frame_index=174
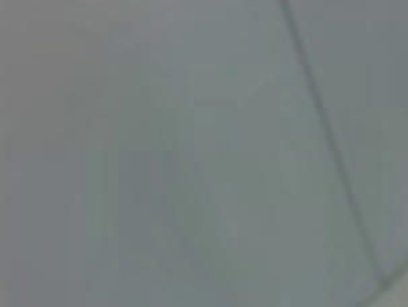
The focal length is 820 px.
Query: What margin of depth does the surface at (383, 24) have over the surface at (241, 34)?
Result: about 11.3 cm
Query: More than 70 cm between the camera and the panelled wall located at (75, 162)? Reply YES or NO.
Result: NO
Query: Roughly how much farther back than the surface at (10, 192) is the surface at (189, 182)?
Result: about 8.0 cm
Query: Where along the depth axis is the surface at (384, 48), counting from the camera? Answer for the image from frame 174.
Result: about 67.0 cm
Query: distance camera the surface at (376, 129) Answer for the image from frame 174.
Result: about 65.0 cm
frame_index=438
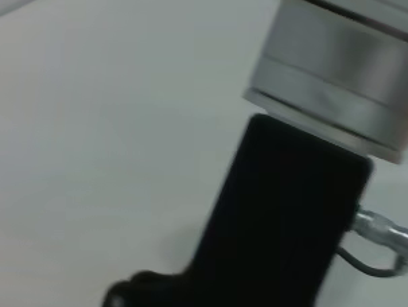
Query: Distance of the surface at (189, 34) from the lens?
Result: about 75.6 cm
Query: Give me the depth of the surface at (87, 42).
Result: about 71.5 cm
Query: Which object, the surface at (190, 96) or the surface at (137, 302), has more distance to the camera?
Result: the surface at (190, 96)
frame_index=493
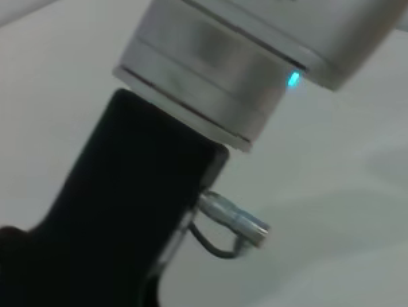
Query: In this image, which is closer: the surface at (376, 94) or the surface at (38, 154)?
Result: the surface at (38, 154)
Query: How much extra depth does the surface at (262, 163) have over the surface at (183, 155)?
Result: about 30.1 cm
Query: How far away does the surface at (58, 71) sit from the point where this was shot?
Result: about 68.0 cm
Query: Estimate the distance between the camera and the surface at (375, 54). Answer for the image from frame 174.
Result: about 66.0 cm
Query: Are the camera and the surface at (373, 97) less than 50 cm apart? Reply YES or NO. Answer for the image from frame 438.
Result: YES
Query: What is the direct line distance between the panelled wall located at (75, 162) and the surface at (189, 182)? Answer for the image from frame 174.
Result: about 8.1 cm
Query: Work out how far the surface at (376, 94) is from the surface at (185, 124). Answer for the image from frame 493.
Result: about 46.1 cm
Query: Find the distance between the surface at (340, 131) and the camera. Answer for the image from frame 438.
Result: about 23.0 cm
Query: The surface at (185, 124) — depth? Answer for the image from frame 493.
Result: about 27.2 cm
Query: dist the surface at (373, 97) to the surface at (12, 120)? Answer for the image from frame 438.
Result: about 39.5 cm
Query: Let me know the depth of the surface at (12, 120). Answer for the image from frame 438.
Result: about 57.9 cm
